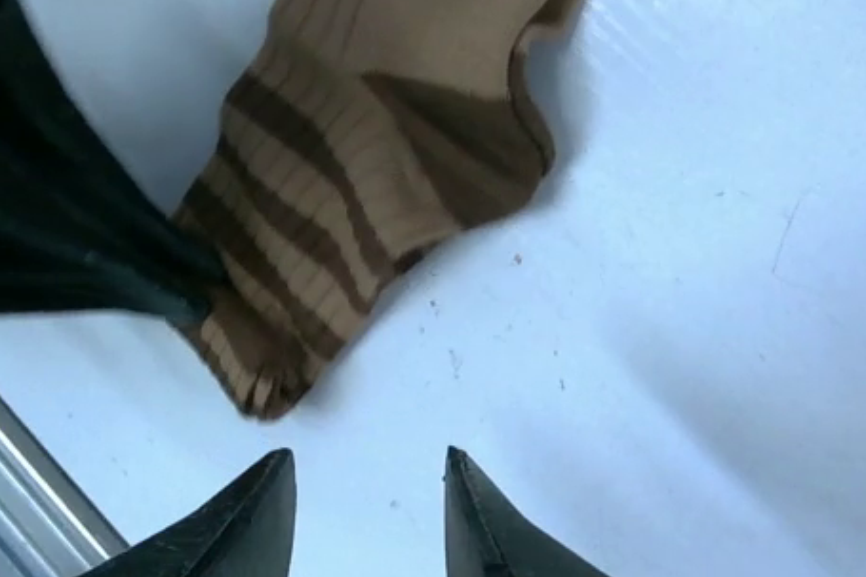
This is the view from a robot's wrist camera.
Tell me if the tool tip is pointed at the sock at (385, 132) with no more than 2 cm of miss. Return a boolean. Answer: True
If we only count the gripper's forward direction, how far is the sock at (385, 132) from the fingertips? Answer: 10.8 cm
